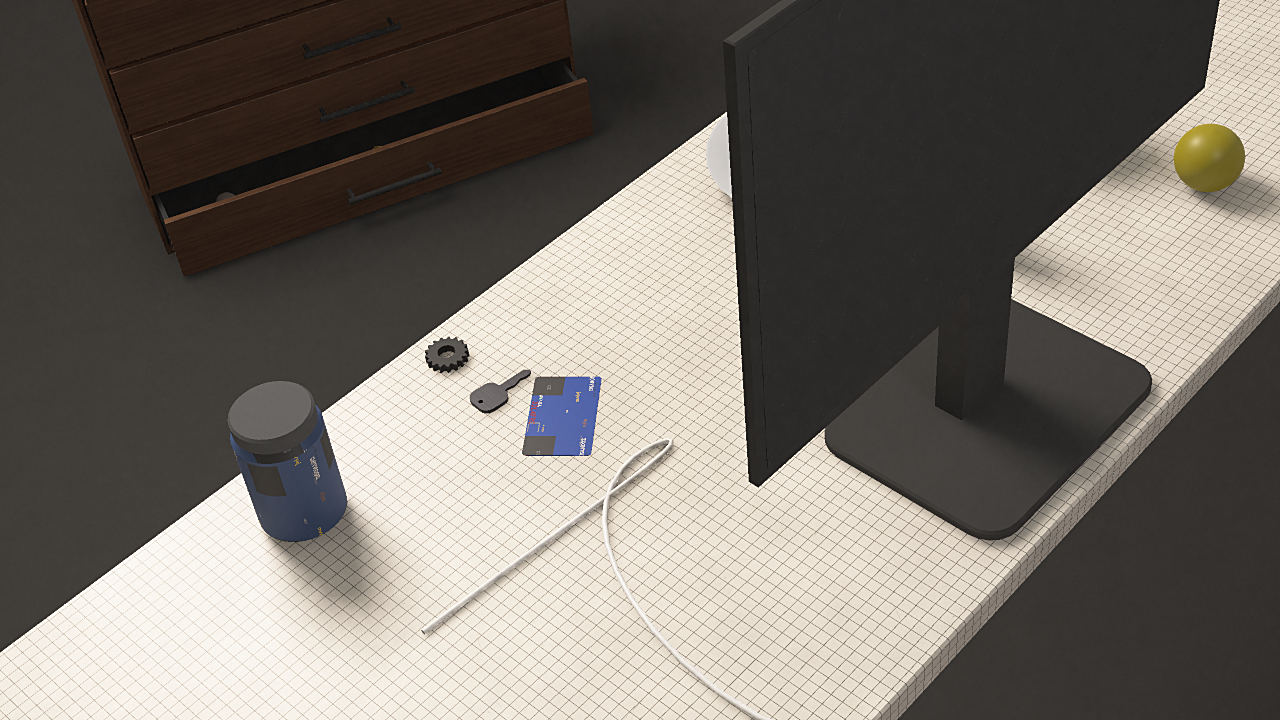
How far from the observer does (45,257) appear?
9.827 feet

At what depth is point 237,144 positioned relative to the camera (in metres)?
2.884

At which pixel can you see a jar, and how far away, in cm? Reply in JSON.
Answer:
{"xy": [287, 461], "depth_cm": 122.1}

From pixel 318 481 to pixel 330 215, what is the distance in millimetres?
1773

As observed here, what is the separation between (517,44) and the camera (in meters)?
3.002

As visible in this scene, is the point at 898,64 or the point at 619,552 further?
the point at 619,552

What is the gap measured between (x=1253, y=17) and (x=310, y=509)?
1026mm

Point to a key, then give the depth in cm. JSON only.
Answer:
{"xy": [495, 393], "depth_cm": 137.7}

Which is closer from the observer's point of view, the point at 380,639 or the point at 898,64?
the point at 898,64

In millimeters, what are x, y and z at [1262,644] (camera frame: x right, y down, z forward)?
(798, 365, 2215)

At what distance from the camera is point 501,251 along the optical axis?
2.905 m

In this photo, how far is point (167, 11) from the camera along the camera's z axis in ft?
8.802

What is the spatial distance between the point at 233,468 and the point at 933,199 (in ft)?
5.647

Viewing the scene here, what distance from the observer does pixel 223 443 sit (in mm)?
2632

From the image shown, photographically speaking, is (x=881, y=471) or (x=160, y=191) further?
(x=160, y=191)

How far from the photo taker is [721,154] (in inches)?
61.26

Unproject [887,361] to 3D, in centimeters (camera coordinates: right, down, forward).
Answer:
(16.4, 0.1, 114.4)

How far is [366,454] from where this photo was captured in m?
1.346

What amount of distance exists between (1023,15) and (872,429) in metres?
0.361
